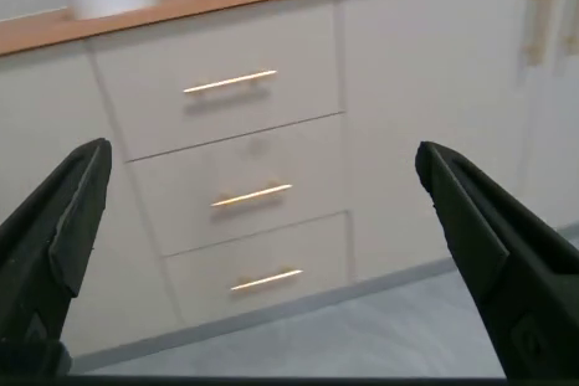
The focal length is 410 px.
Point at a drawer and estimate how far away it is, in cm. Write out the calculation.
Pixel: (168, 57)
Edge pixels: (110, 99), (334, 52)
Span in the image = √((334 − 110)² + (99 − 52)²) = 229 px
True span ≈ 37.7 cm
Distance = focal length × true span / span in the image = 410 × 37.7 / 229 = 67.5 cm
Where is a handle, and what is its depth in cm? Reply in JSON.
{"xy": [261, 75], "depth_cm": 67.4}
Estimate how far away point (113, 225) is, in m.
0.762
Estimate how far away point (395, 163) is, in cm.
82.4
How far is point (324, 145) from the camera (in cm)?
76.9
